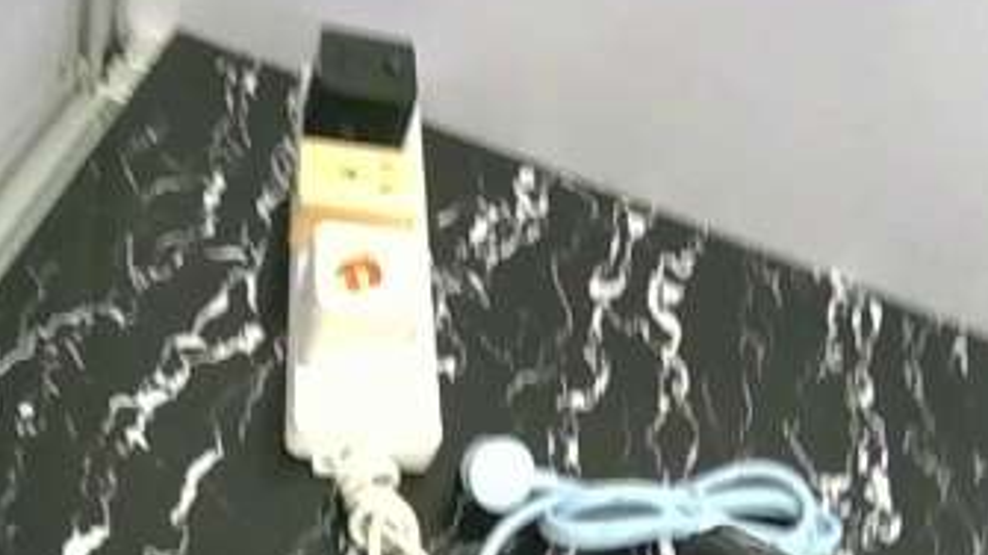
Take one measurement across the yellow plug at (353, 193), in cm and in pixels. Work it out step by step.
Real span ~ 6.9 cm
Endpoints: (296, 193), (420, 193)
Apparent span = 420 - 296 = 124 px
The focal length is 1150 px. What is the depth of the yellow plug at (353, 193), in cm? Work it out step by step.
Distance from the camera = focal length * real span / apparent span = 1150 * 6.9 / 124 = 64.0 cm
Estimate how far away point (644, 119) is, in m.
0.761
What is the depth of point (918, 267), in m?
0.789
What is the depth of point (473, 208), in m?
0.764
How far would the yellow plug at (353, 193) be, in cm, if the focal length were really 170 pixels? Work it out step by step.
Distance from the camera = focal length * real span / apparent span = 170 * 6.9 / 124 = 9.5 cm
